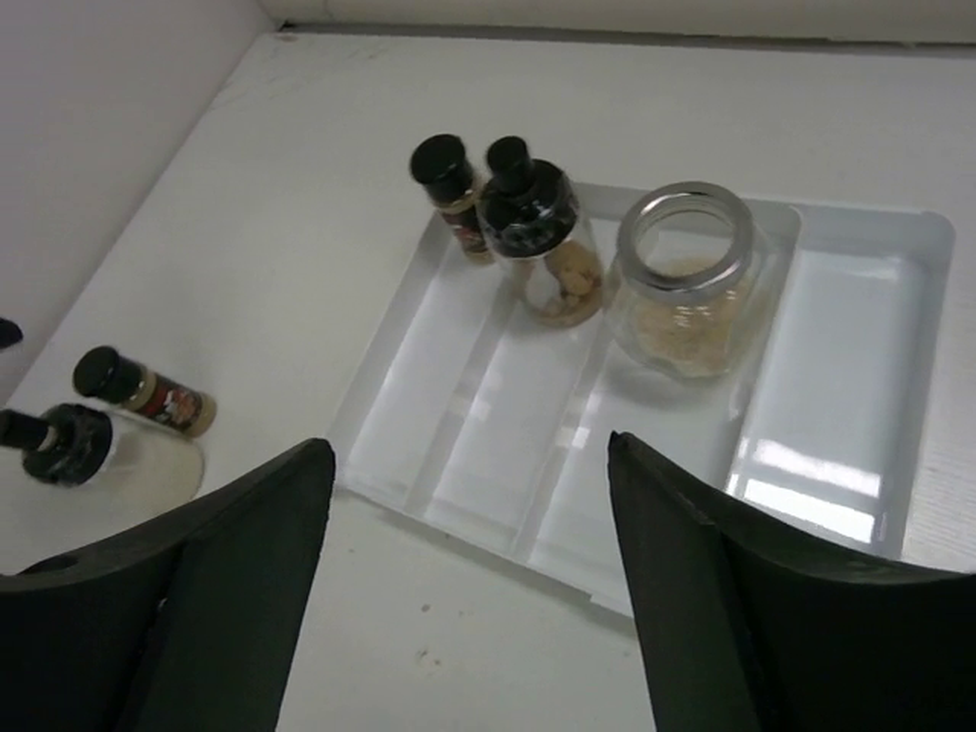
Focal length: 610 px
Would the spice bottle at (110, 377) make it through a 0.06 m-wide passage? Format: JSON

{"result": true}

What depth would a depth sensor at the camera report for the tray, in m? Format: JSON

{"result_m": 0.428}

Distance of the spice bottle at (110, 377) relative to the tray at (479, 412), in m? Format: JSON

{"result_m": 0.265}

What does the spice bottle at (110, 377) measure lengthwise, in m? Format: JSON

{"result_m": 0.108}

